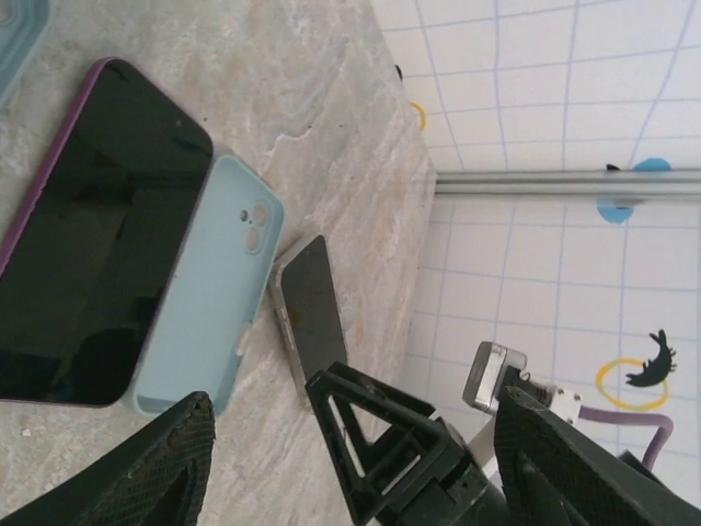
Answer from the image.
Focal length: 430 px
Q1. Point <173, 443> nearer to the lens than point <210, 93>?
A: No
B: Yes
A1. B

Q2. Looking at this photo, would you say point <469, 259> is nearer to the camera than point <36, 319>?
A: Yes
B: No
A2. B

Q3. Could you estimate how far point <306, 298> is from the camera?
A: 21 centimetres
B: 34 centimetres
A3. B

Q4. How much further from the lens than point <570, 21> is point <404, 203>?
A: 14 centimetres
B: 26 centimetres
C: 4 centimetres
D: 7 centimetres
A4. A

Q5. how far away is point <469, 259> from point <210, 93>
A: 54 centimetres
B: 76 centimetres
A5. A

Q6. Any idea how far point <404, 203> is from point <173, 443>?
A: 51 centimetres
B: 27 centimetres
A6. A

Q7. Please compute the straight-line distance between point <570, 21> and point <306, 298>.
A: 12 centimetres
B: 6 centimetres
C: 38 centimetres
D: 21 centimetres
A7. C

